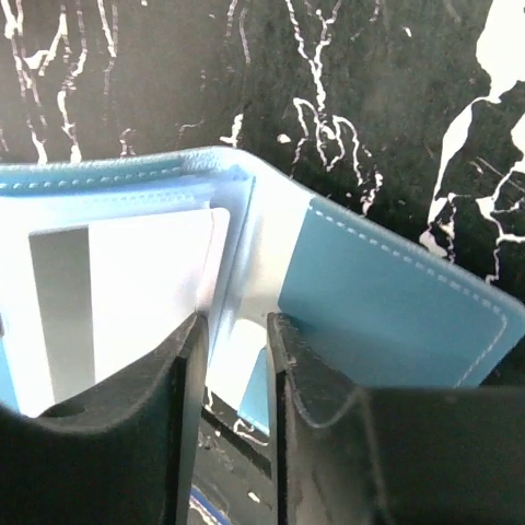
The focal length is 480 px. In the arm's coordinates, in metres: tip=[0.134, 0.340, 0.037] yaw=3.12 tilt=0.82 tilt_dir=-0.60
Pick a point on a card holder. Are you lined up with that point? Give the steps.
Card holder: at (407, 323)
Spot straight below the gripper: (246, 316)
Gap right in the image: about 0.051 m
Gap up in the image: about 0.016 m
Image right, in the arm's axes = (cos(yaw), sin(yaw)) = (cos(3.12), sin(3.12)) = (-1.000, 0.022)
Image up, in the arm's axes = (-sin(yaw), cos(yaw)) = (-0.022, -1.000)
Move = gap right * image right + gap up * image up = 0.051 * (-1.000, 0.022) + 0.016 * (-0.022, -1.000) = (-0.051, -0.015) m
Target = tip + move = (0.134, 0.340) + (-0.051, -0.015) = (0.083, 0.325) m
Length of the move = sqrt((-0.051)^2 + (-0.015)^2) = 0.053 m
Lined up (within 0.02 m)? 0.053 >= 0.02, so no
